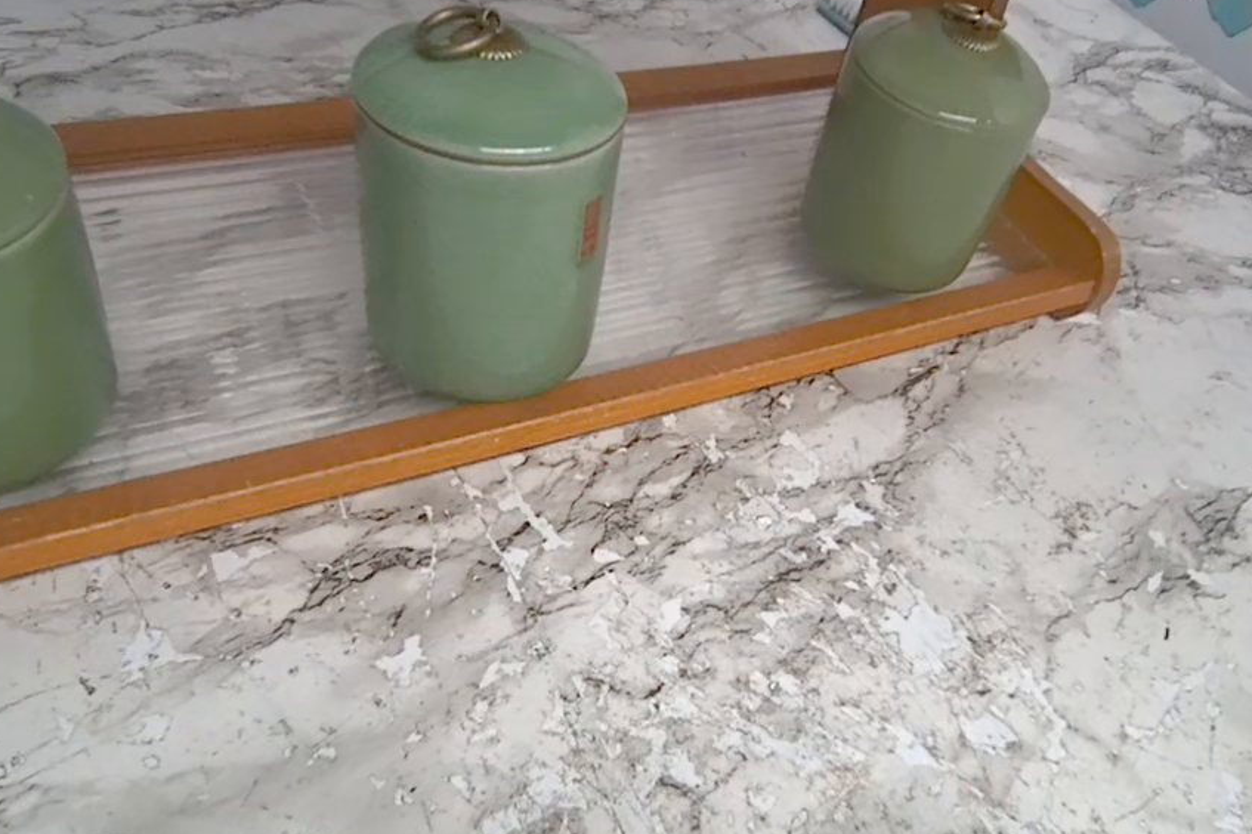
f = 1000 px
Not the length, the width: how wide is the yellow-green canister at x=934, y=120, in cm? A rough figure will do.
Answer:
Approx. 7 centimetres.
